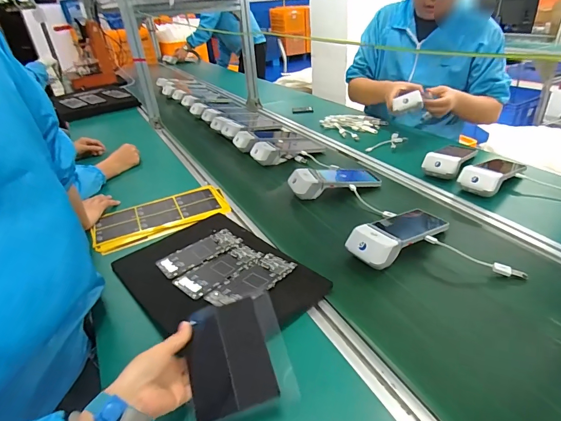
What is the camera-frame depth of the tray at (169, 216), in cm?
83.6
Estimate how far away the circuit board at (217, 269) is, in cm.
63.7
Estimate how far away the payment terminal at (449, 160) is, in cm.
99.2
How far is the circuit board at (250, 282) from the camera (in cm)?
60.2
